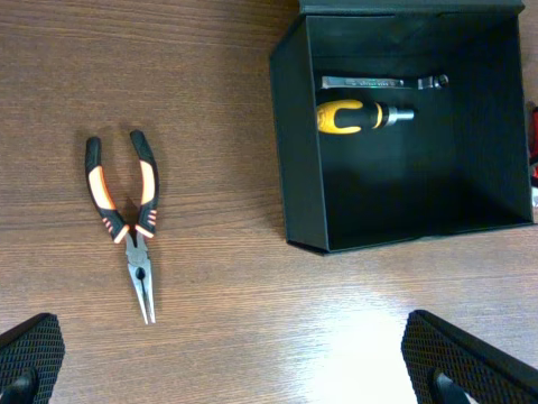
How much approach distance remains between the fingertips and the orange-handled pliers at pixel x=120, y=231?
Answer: Approximately 18.9cm.
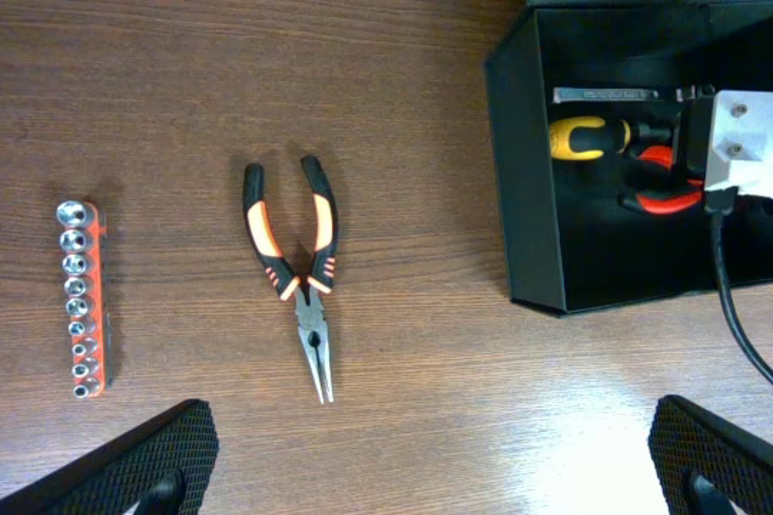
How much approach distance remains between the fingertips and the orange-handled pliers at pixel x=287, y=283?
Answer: Approximately 19.0cm.
